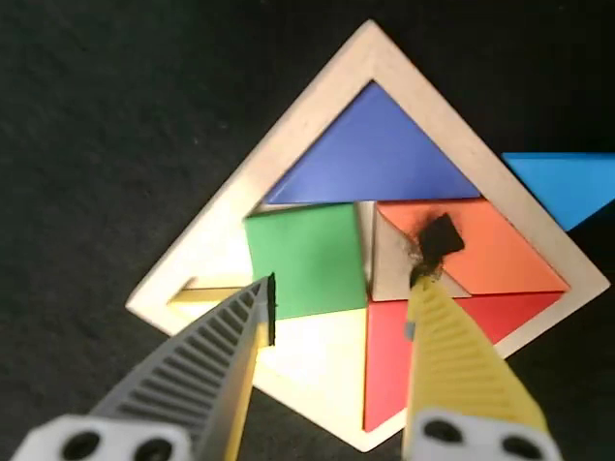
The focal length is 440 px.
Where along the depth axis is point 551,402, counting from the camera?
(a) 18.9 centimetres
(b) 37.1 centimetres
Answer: (a)
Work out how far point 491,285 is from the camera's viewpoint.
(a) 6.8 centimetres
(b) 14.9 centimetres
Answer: (b)
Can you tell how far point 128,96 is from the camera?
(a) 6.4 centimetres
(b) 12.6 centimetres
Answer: (b)
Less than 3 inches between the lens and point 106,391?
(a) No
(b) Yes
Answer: (a)
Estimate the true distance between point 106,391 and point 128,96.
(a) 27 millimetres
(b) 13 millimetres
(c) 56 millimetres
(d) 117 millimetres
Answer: (d)
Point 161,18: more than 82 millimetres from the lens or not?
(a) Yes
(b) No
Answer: (a)
